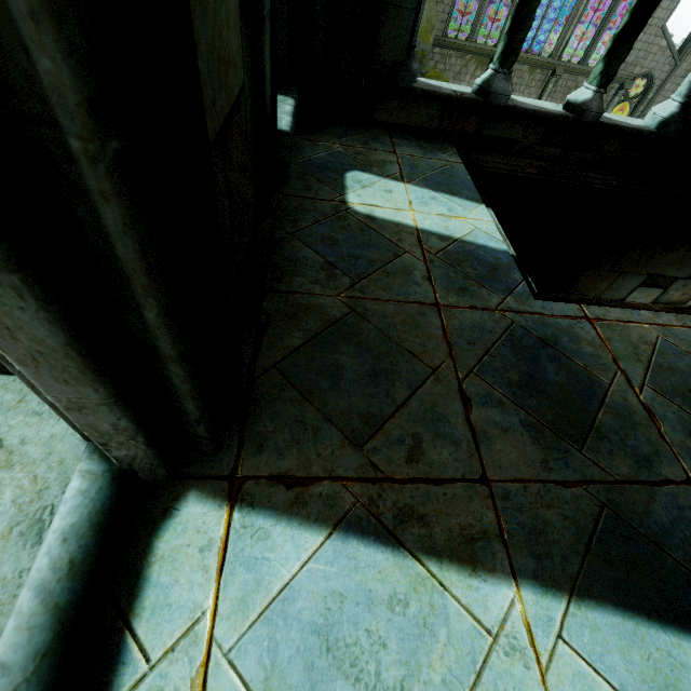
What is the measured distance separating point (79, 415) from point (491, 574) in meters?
1.28

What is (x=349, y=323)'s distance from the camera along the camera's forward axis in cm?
172

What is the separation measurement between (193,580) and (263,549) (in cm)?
21

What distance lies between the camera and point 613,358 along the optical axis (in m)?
1.86

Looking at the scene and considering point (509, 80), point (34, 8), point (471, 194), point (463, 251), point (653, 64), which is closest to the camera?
point (34, 8)

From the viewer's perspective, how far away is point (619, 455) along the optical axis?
1.50 metres

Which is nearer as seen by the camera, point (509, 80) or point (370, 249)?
point (370, 249)

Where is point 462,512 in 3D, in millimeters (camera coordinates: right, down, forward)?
(421, 600, 1242)

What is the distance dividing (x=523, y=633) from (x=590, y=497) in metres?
0.59

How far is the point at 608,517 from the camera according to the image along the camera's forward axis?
4.32 feet

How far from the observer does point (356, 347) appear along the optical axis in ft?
5.36

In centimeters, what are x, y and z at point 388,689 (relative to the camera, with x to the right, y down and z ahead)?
(11, 92, 93)

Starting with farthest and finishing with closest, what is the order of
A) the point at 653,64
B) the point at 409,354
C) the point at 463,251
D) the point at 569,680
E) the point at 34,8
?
1. the point at 653,64
2. the point at 463,251
3. the point at 409,354
4. the point at 569,680
5. the point at 34,8

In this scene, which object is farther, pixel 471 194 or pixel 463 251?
pixel 471 194

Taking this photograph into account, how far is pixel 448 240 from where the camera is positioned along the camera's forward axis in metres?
2.33

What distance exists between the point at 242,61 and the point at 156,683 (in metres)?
1.97

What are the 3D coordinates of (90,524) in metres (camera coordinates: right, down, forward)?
(-0.71, 0.50, 0.96)

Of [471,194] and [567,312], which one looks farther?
[471,194]

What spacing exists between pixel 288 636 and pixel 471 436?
935 millimetres

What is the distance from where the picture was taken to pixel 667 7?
23062 mm

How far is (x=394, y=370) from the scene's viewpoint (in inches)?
62.4

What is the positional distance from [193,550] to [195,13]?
1395mm

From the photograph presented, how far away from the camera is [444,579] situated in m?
1.10
